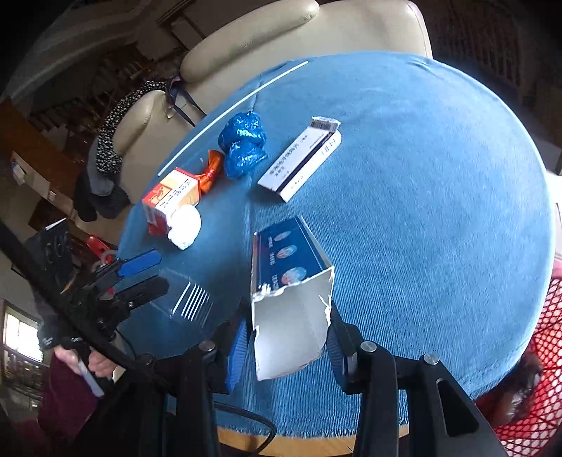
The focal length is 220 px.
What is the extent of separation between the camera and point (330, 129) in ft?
0.73

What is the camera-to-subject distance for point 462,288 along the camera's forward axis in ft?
0.36

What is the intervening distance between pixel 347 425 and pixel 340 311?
87 millimetres

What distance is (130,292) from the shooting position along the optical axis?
143mm

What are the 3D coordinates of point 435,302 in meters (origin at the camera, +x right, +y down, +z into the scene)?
(0.103, 0.038, 0.117)

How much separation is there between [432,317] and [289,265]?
10.6 centimetres

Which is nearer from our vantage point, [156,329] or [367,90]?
[156,329]

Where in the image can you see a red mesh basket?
(537, 352)

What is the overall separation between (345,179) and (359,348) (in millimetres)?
169

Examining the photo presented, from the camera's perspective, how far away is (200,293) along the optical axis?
22.4cm

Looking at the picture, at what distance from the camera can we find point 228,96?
609 mm

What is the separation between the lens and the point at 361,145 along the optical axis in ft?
0.69

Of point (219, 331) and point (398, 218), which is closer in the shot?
point (219, 331)

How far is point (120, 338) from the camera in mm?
274

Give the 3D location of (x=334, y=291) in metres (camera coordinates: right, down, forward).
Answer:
(0.038, 0.033, 0.157)

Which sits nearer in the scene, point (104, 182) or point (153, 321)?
point (153, 321)

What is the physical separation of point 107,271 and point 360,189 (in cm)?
28.9

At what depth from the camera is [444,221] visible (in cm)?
13.6
